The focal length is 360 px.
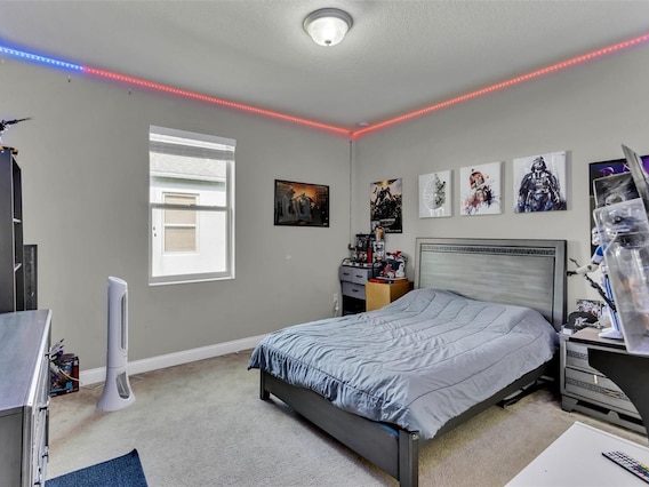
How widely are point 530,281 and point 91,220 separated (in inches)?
150

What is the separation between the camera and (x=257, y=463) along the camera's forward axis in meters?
1.98

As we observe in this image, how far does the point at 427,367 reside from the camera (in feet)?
6.67

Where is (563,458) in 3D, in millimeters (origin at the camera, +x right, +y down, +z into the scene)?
(701, 632, 1090)

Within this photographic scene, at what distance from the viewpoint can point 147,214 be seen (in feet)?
10.8

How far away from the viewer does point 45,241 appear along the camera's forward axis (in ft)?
9.18

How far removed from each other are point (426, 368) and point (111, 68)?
3.29 metres

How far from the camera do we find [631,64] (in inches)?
108

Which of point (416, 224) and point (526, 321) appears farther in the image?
point (416, 224)

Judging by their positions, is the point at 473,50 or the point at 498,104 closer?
the point at 473,50

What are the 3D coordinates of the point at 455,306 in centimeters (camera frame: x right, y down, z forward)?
(119, 58, 335)

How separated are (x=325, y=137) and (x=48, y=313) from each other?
142 inches

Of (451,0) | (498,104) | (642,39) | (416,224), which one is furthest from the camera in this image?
(416,224)

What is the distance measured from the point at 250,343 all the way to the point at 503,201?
9.67ft

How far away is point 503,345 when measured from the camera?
2.46 m

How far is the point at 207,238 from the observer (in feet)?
12.2

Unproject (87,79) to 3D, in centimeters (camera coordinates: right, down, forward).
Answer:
(-200, -138, 296)

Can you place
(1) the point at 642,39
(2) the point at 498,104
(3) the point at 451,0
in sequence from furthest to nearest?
(2) the point at 498,104
(1) the point at 642,39
(3) the point at 451,0

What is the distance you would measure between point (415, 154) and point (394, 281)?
4.81 feet

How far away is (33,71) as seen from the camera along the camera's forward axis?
8.99ft

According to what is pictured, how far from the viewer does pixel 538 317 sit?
9.75 feet

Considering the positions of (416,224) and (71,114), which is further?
(416,224)

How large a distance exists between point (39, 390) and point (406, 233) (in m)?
3.71
